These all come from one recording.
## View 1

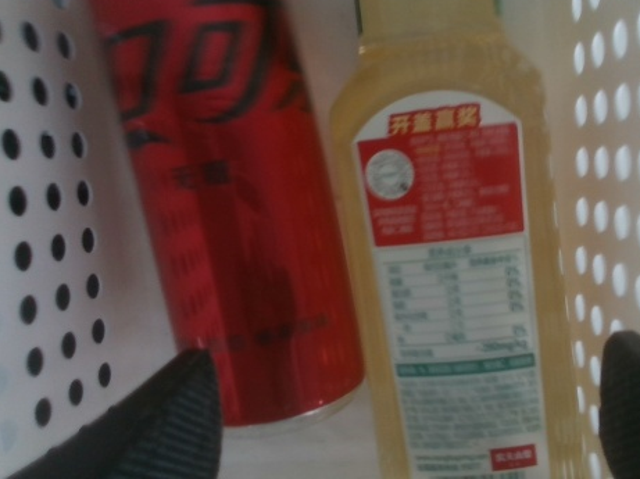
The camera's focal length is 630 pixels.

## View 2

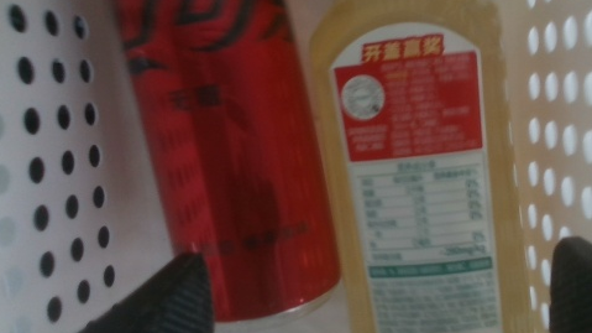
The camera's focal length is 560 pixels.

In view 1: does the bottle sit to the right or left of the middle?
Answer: right
